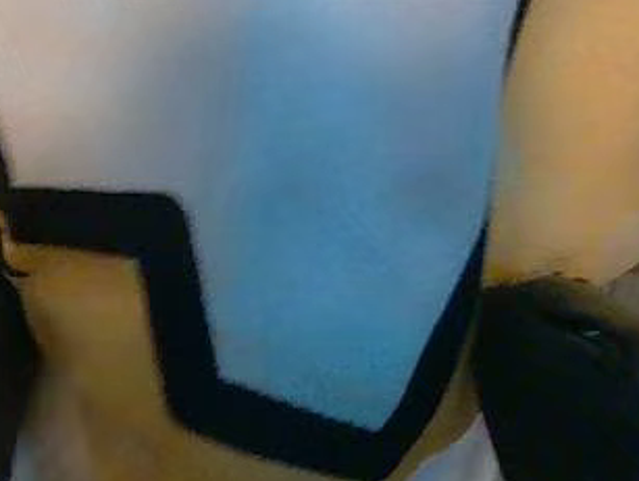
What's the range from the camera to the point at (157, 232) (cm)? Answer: 7.2 cm
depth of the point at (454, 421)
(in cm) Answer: 10.2 cm
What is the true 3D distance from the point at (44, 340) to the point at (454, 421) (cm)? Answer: 4.9 cm
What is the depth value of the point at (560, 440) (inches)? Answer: 3.3 in
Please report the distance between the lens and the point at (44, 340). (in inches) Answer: 3.3 in
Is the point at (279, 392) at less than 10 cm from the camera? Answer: Yes
